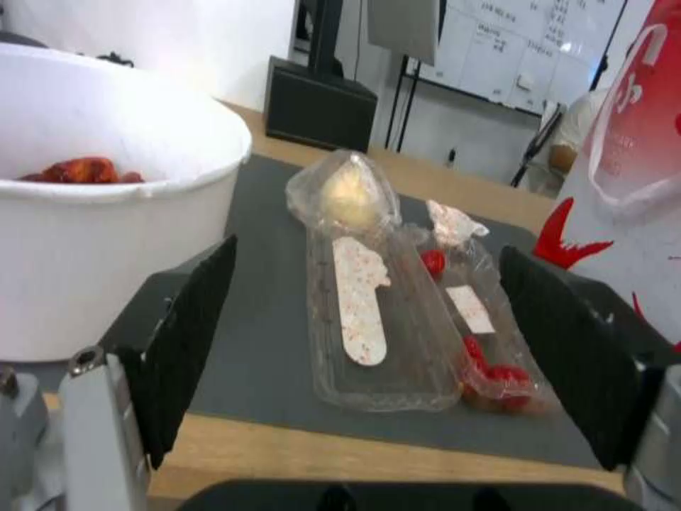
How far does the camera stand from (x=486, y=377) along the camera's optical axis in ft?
0.793

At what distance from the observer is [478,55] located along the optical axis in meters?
2.749

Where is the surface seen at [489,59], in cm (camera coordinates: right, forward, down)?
(121.3, 277.3, -120.6)

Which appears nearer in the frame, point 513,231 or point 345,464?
point 345,464

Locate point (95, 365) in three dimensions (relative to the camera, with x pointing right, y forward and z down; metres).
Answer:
(-0.051, 0.071, 0.017)

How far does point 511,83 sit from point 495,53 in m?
0.249

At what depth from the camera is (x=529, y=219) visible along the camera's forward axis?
68.4cm

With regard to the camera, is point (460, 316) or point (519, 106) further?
point (519, 106)

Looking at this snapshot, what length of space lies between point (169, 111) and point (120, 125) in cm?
4.6

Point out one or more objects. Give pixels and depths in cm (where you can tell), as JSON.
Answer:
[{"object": "clear clamshell tray", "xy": [383, 320]}, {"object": "crumpled napkin", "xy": [450, 222], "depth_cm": 45.8}]

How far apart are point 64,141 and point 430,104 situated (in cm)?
306.4

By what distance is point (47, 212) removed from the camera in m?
0.150

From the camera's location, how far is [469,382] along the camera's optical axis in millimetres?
246

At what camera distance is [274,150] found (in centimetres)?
58.5

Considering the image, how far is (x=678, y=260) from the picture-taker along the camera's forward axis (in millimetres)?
333

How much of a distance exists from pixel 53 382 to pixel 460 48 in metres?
3.050

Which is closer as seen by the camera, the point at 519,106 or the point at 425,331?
the point at 425,331

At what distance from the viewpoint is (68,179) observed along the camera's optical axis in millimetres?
290
